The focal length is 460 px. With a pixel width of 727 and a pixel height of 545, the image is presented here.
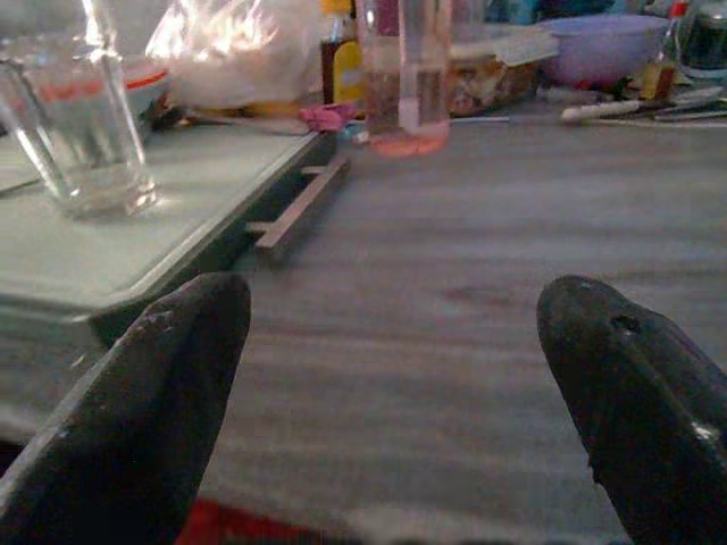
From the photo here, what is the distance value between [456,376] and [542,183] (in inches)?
7.38

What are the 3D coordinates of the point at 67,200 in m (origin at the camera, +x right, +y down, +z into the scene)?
(-0.174, -0.042, 0.267)

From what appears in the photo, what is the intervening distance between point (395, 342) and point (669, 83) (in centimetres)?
41.1

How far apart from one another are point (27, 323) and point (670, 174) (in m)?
0.378

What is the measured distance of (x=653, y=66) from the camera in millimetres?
430

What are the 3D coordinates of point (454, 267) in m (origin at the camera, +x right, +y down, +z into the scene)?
(0.044, -0.002, 0.234)

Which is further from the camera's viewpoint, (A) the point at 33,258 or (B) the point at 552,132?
(B) the point at 552,132

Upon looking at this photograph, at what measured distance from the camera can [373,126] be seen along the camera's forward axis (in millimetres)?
388

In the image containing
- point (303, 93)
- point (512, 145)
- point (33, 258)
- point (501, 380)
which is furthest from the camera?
point (303, 93)

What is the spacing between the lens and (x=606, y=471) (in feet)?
0.242

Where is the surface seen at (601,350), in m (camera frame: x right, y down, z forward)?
(0.038, 0.013, 0.074)

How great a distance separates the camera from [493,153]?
0.365 metres

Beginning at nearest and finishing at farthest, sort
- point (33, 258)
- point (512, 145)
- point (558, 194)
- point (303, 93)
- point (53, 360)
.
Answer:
1. point (53, 360)
2. point (33, 258)
3. point (558, 194)
4. point (512, 145)
5. point (303, 93)

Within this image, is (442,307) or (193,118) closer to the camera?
(442,307)

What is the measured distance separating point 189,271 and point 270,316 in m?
0.048

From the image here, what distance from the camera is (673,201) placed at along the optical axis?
27.0 centimetres

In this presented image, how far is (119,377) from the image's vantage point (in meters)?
0.062

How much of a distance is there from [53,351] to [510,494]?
0.639 ft

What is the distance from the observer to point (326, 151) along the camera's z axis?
15.03 inches

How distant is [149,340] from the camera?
68 mm

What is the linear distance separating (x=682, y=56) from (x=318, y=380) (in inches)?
23.09

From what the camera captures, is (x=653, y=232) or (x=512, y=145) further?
(x=512, y=145)

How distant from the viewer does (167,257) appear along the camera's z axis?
0.231 metres
